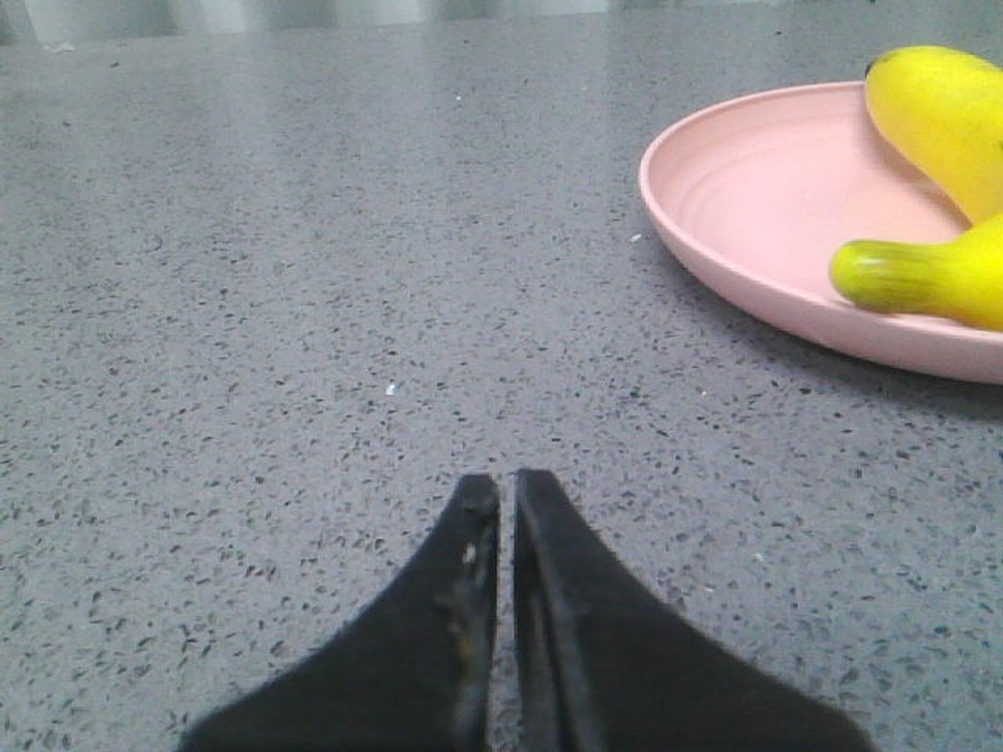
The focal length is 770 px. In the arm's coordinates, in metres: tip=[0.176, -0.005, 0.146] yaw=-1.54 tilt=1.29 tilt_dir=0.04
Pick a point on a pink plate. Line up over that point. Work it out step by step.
Pink plate: pixel (753, 204)
Going straight down, the gripper lands at: (498, 712)
Gap right in the image ≈ 0.097 m
Gap up in the image ≈ 0.200 m
Image right, in the arm's axes = (cos(yaw), sin(yaw)) = (cos(-1.54), sin(-1.54)) = (0.031, -1.000)
Image up, in the arm's axes = (-sin(yaw), cos(yaw)) = (1.000, 0.031)
Move = gap right * image right + gap up * image up = 0.097 * (0.031, -1.000) + 0.200 * (1.000, 0.031) = (0.203, -0.091) m
Target = tip + move = (0.176, -0.005) + (0.203, -0.091) = (0.379, -0.096) m
Length of the move = sqrt(0.203^2 + (-0.091)^2) = 0.222 m
Already lined up (within 0.02 m)? 0.222 >= 0.02, so no
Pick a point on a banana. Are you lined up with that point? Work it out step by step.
Banana: pixel (950, 132)
Going straight down, the gripper lands at: (498, 712)
Gap right in the image ≈ 0.152 m
Gap up in the image ≈ 0.181 m
Image right, in the arm's axes = (cos(yaw), sin(yaw)) = (cos(-1.54), sin(-1.54)) = (0.031, -1.000)
Image up, in the arm's axes = (-sin(yaw), cos(yaw)) = (1.000, 0.031)
Move = gap right * image right + gap up * image up = 0.152 * (0.031, -1.000) + 0.181 * (1.000, 0.031) = (0.186, -0.146) m
Target = tip + move = (0.176, -0.005) + (0.186, -0.146) = (0.362, -0.151) m
Length of the move = sqrt(0.186^2 + (-0.146)^2) = 0.236 m
Lined up (within 0.02 m)? 0.236 >= 0.02, so no
